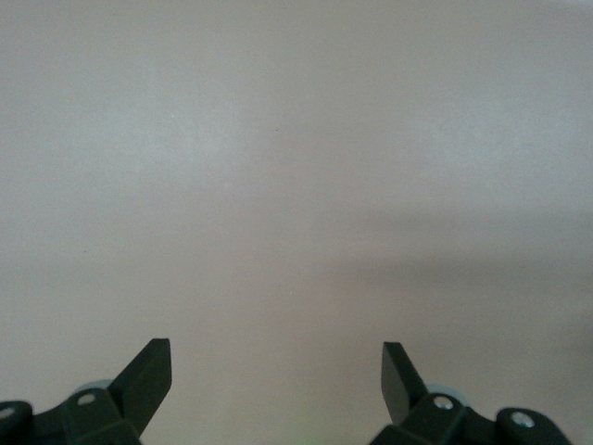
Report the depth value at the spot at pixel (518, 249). Maybe 60.4 centimeters.
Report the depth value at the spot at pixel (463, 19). Maybe 55.5 centimeters.
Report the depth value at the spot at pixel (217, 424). Maybe 64.3 centimeters.
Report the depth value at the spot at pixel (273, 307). Maybe 61.5 centimeters.
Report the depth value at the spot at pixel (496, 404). Maybe 63.7 centimeters.
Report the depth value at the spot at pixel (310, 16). Maybe 55.4 centimeters.
